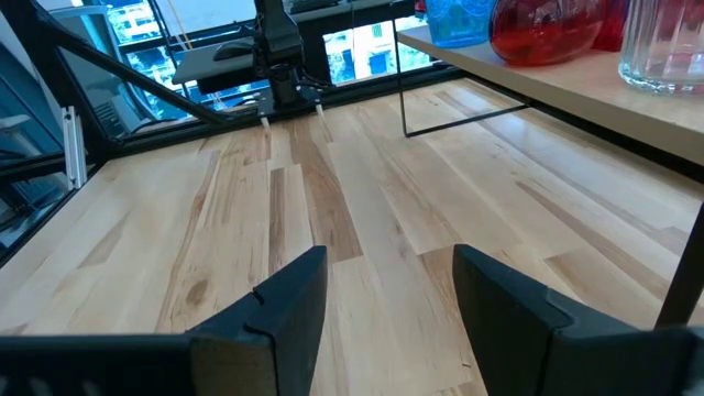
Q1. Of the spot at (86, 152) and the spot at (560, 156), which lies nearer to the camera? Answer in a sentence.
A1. In the depth comparison of the spot at (86, 152) and the spot at (560, 156), the closer one is the spot at (560, 156).

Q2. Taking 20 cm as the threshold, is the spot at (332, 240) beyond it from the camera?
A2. Yes

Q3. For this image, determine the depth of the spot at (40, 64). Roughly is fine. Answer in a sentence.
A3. The camera sees the spot at (40, 64) at a depth of 57 cm.

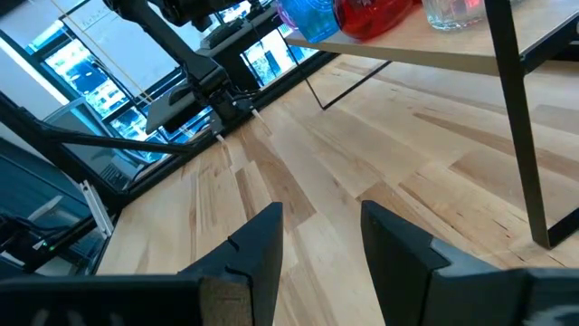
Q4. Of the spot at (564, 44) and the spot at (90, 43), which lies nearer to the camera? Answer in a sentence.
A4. In the depth comparison of the spot at (564, 44) and the spot at (90, 43), the closer one is the spot at (564, 44).

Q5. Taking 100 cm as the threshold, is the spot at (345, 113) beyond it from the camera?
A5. No

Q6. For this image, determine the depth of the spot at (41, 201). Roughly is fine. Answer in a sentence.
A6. The camera sees the spot at (41, 201) at a depth of 270 cm.

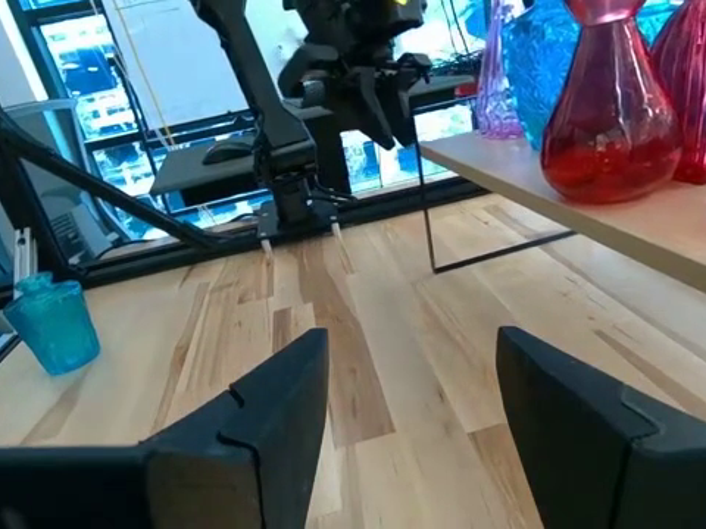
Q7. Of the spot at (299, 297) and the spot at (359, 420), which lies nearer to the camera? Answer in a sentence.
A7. In the depth comparison of the spot at (299, 297) and the spot at (359, 420), the closer one is the spot at (359, 420).

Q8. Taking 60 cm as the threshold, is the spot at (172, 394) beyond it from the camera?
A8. No

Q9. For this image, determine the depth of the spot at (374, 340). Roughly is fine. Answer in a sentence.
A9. The camera sees the spot at (374, 340) at a depth of 44 cm.

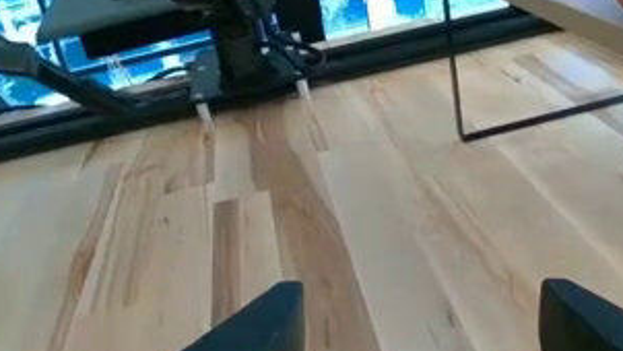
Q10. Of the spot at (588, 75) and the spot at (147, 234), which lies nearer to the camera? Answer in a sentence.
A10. In the depth comparison of the spot at (588, 75) and the spot at (147, 234), the closer one is the spot at (147, 234).

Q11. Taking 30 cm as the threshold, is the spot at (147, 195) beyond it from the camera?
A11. Yes

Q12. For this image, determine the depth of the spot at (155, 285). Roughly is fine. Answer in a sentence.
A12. The camera sees the spot at (155, 285) at a depth of 44 cm.

